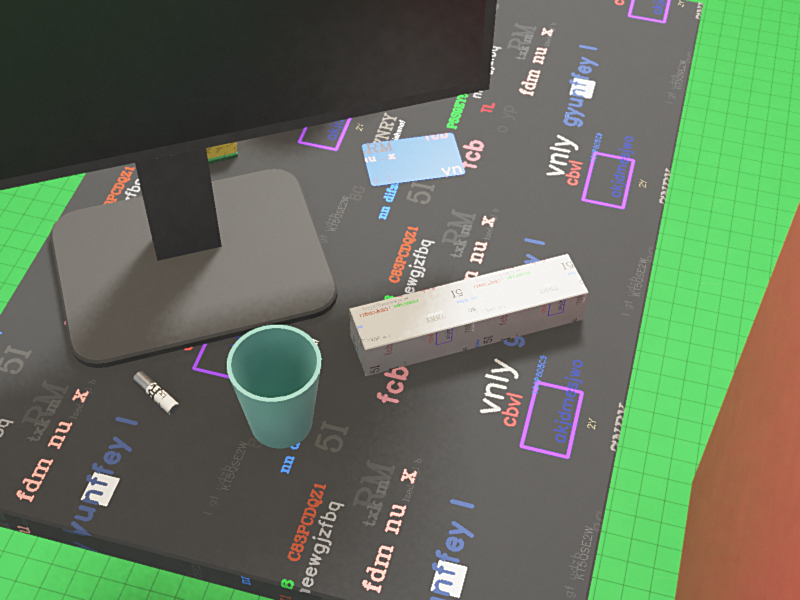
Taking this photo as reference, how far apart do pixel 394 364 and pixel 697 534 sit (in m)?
0.92

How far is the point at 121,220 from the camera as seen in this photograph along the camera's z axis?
1062 millimetres

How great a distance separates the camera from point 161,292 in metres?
1.01

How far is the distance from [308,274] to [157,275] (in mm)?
125

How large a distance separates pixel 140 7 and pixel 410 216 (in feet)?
1.11

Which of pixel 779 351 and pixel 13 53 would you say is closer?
pixel 13 53

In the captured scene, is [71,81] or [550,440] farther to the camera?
[550,440]

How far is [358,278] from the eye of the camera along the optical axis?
1.04 metres

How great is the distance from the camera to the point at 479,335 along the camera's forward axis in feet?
3.22

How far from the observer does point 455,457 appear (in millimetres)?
930

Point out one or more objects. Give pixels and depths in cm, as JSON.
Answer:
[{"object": "box", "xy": [467, 314], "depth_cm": 96.8}, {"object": "card", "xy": [412, 159], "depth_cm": 112.4}]

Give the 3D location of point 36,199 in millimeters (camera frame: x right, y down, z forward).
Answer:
(-689, -190, 2338)

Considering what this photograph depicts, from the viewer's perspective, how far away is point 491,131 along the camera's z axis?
3.768ft

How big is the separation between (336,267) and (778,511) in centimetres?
47.2

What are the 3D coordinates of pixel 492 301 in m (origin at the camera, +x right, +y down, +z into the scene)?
(0.073, 0.001, 0.976)

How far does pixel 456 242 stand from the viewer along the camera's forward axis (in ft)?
3.49

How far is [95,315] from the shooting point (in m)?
1.00

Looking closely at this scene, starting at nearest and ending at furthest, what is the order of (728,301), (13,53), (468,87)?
(13,53)
(468,87)
(728,301)
